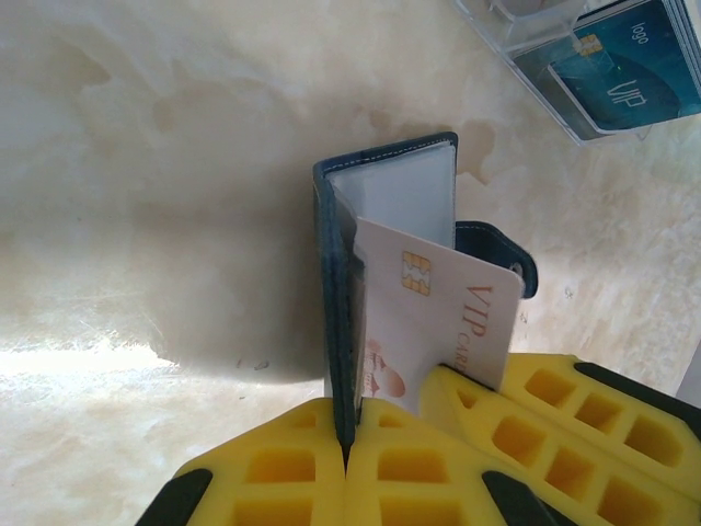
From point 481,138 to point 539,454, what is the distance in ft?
0.471

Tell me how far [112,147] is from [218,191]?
31 mm

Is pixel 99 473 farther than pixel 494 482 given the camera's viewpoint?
Yes

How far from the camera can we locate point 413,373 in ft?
0.430

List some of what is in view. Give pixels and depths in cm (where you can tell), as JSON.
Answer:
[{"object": "clear tray", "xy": [526, 45]}, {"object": "teal card", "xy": [624, 66], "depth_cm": 18.1}]

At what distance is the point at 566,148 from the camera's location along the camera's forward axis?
0.789ft

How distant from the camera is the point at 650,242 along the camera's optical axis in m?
0.360

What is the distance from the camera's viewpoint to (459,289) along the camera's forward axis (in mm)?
103

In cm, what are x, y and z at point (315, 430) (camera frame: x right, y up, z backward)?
(-0.5, -2.9, -7.7)

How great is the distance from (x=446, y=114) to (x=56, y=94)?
0.138 metres

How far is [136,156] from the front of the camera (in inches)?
4.61

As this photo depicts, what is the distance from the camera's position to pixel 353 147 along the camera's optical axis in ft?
0.516

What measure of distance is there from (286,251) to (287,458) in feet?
0.299

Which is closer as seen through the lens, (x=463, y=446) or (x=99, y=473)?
(x=463, y=446)

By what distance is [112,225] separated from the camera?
0.390 feet

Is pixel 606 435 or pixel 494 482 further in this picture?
pixel 606 435

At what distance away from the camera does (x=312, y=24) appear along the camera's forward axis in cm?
13.5

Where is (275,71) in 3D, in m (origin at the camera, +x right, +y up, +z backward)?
(-0.021, 0.060, -0.132)
